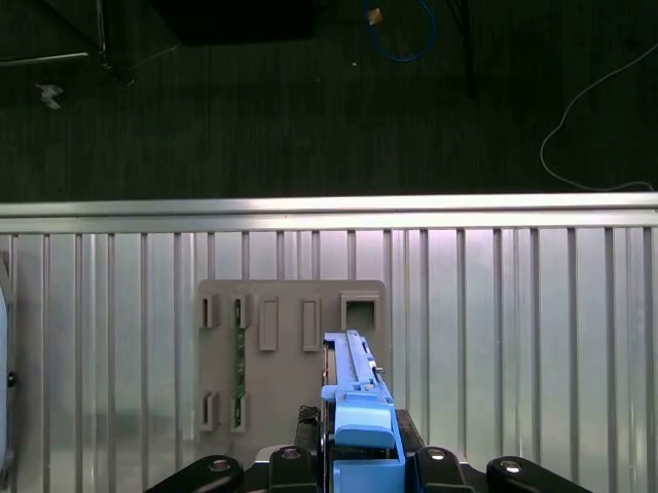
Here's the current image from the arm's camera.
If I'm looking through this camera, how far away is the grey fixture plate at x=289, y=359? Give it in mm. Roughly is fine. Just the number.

443

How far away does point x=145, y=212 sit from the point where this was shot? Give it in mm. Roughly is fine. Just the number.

463

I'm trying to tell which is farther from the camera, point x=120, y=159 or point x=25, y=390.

point x=120, y=159

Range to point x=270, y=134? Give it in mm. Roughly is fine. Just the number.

1291

